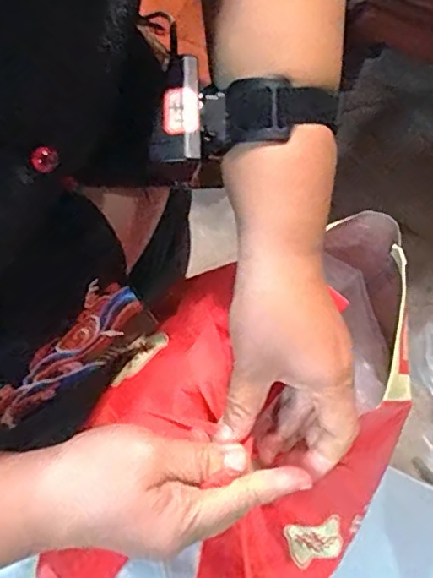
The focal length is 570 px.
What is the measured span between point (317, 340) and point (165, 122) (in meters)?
0.150

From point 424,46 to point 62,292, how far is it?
4.066ft

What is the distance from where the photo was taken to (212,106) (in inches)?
12.76

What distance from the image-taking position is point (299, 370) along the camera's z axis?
32.5 centimetres

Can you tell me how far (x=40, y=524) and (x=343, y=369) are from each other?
171 millimetres

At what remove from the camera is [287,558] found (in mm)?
438

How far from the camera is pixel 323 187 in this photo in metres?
0.320

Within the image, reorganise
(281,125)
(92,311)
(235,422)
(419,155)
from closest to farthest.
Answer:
(281,125)
(235,422)
(92,311)
(419,155)

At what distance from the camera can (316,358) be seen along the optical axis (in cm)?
32.1

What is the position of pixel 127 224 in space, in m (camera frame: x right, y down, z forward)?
(-0.058, -0.043, 0.383)

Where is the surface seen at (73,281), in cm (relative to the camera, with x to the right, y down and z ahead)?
(-8.3, -0.6, 35.2)

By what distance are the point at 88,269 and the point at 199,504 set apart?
0.146 meters

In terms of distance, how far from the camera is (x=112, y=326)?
405mm

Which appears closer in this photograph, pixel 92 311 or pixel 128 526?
pixel 128 526

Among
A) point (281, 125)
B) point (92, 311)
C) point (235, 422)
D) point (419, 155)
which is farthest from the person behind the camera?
point (419, 155)

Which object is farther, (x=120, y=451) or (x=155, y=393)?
(x=155, y=393)

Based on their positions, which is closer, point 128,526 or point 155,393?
point 128,526

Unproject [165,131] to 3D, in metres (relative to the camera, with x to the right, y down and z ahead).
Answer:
(-0.029, -0.090, 0.323)

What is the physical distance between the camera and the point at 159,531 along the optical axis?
1.015ft

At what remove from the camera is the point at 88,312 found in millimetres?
375

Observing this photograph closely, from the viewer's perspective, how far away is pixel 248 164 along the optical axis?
31.4cm

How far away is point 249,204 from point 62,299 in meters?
0.125

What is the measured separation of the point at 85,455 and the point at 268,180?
0.566ft
